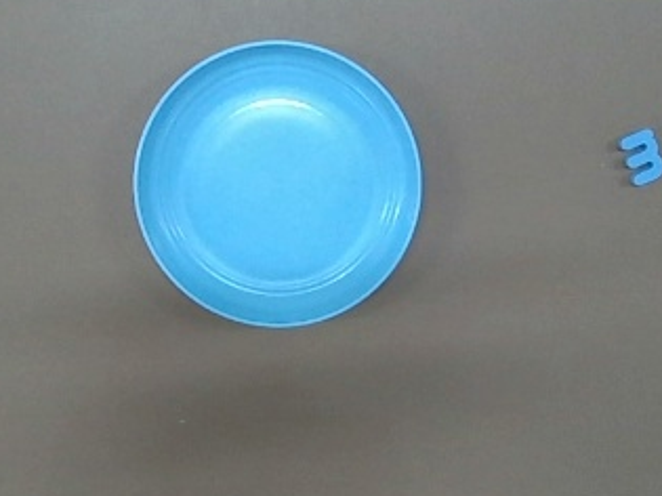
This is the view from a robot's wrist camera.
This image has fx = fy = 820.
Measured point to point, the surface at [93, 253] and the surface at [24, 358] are 9.7 cm apart.
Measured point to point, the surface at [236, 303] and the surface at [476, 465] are 22.4 cm apart.
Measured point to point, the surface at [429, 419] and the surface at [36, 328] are 30.1 cm apart.
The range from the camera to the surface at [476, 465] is 62.9 cm.
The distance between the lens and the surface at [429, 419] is 62.0 cm.
